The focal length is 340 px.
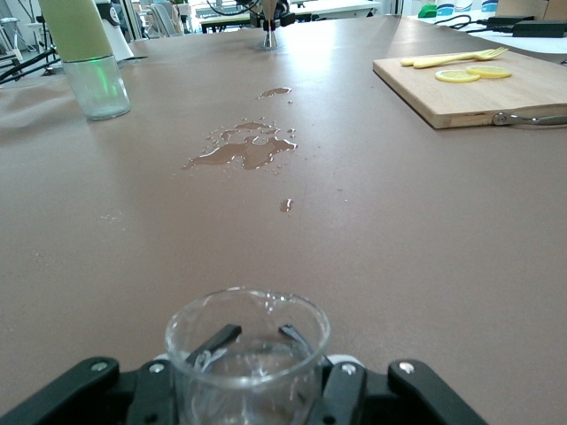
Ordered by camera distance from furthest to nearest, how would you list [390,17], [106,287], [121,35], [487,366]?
[390,17]
[121,35]
[106,287]
[487,366]

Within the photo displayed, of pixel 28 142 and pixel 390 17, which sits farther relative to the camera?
pixel 390 17

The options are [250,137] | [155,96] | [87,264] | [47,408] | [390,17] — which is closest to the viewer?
[47,408]

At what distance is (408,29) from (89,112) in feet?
3.214

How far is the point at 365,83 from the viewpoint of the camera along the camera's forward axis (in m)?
0.566

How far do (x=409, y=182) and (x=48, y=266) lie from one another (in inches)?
10.95

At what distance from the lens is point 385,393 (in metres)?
0.101

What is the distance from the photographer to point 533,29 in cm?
83.0

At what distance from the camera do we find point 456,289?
7.29 inches

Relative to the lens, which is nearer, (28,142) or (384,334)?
(384,334)

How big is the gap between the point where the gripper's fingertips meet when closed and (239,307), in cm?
2.7

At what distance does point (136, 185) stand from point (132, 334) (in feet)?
0.593

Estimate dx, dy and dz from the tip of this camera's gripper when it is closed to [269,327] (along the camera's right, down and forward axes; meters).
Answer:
(0.003, -0.003, 0.008)

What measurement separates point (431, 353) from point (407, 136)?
264mm

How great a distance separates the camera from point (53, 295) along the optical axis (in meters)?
0.209

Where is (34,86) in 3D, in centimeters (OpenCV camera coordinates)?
(-59.4, -30.1, 80.1)

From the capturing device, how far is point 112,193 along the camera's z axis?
316 millimetres

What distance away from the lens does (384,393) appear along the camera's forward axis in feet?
0.331

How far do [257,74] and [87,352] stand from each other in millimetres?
631

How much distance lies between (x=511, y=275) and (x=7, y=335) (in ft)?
0.921

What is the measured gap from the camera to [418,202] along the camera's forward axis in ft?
0.852

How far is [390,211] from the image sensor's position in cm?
25.3

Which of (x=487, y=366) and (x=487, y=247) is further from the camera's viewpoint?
(x=487, y=247)

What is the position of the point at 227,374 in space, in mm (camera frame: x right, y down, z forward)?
(-24, 65, 138)

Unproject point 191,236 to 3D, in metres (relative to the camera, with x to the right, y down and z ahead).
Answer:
(-0.068, 0.017, 0.247)

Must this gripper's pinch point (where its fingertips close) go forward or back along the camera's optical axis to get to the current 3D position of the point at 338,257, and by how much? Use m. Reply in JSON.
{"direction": "forward", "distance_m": 0.051}

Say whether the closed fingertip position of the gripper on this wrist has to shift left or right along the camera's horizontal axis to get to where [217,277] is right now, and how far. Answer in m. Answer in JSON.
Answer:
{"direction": "left", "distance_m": 0.031}
